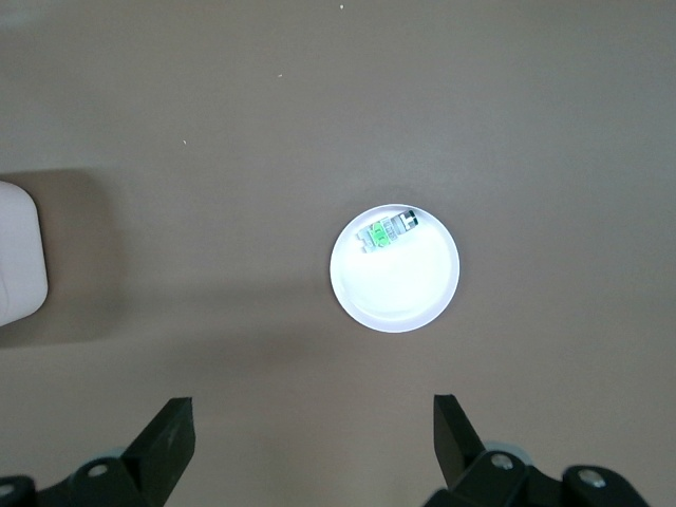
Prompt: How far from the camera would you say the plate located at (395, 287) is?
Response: Approximately 59.9 centimeters.

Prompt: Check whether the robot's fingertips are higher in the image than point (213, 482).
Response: Yes.

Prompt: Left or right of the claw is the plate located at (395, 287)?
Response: Right.

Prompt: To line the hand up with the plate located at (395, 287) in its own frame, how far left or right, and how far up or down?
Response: 9.5 centimeters right, then 3.8 centimeters down.

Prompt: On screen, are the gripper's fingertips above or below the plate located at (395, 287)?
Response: Below.

